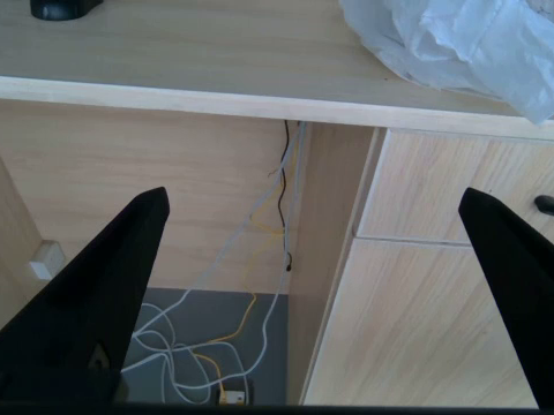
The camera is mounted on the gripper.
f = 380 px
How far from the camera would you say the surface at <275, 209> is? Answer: about 96.6 centimeters
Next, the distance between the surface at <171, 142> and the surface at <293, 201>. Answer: about 31.5 centimeters
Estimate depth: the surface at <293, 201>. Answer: about 93.3 centimeters
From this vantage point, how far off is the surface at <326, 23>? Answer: about 40.3 centimeters
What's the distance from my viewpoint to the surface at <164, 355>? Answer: about 107.1 centimeters
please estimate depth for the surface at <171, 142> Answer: about 84.4 centimeters
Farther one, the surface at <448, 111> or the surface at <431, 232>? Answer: the surface at <431, 232>
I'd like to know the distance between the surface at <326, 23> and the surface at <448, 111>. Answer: about 18.3 centimeters
